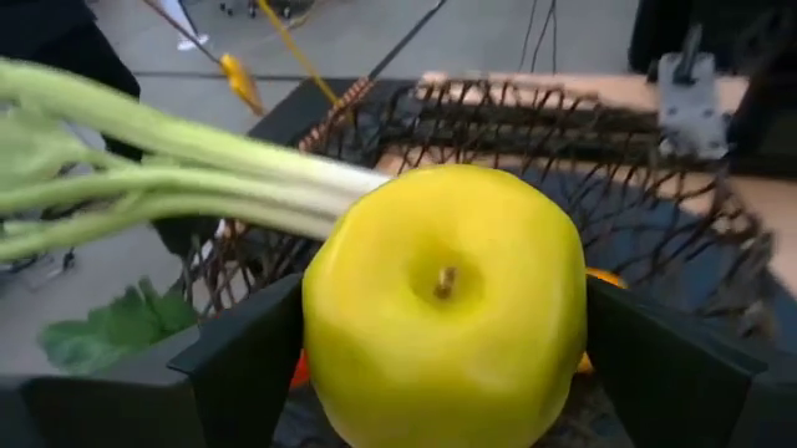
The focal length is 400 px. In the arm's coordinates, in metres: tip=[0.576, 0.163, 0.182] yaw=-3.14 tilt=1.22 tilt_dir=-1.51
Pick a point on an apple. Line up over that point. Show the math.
Apple: pixel (445, 305)
Spot straight below the gripper: (439, 297)
Gap right in the picture ≈ 0.002 m
Gap up in the picture ≈ -0.019 m
Picture right, in the arm's axes = (cos(yaw), sin(yaw)) = (cos(-3.14), sin(-3.14)) = (-1.000, -0.002)
Picture up, in the arm's axes = (-sin(yaw), cos(yaw)) = (0.002, -1.000)
Move = gap right × picture right + gap up × picture up = 0.002 × (-1.000, -0.002) + (-0.019) × (0.002, -1.000) = (-0.002, 0.019) m
Goal = tip + move = (0.576, 0.163) + (-0.002, 0.019) = (0.574, 0.182) m
Distance to move = √((-0.002)² + 0.019²) = 0.019 m
Lined up before moving (within 0.02 m)? 0.019 < 0.02, so yes
